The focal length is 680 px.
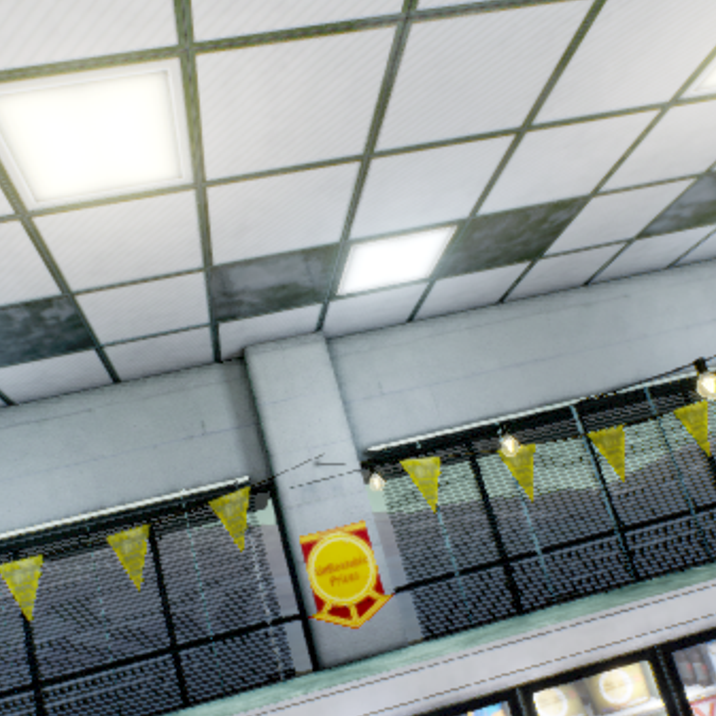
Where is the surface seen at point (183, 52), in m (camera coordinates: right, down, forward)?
(-0.68, -1.16, 2.71)

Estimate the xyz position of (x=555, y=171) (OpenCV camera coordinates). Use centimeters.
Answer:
(120, -112, 450)

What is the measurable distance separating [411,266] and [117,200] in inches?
94.7

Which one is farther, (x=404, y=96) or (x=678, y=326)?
(x=678, y=326)

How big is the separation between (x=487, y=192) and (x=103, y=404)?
3519 mm

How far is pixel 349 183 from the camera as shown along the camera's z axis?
3.92 meters

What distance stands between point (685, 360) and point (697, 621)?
2.81 meters

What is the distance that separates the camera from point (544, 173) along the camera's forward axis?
4.48m

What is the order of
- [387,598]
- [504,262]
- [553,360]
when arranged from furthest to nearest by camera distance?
[553,360] > [504,262] > [387,598]

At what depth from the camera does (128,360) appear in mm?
5329

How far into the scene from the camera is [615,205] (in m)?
5.25

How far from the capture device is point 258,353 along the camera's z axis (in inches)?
228

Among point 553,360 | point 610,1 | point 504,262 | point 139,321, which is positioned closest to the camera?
point 610,1

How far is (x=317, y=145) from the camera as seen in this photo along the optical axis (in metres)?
3.51

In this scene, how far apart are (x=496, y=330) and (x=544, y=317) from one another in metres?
0.50

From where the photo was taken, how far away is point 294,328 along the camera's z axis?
5711mm

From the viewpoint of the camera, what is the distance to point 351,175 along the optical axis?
3848mm

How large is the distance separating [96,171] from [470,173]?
7.04 feet

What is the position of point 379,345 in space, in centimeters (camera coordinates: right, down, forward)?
(17, -8, 628)

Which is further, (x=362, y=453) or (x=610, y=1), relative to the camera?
(x=362, y=453)

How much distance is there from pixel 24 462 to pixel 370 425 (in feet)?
9.71

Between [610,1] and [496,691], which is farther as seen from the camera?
[496,691]

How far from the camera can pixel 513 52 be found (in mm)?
3322
